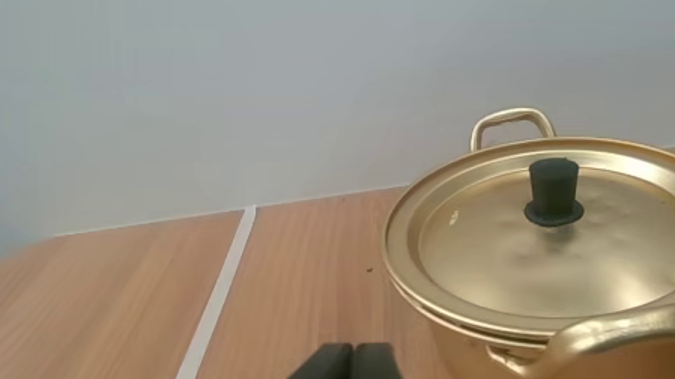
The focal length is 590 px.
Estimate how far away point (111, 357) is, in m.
0.358
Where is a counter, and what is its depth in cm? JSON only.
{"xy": [81, 325], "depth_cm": 39.1}
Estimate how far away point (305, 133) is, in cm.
47.2
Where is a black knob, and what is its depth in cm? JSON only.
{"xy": [555, 190], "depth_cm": 26.6}
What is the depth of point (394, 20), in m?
0.427
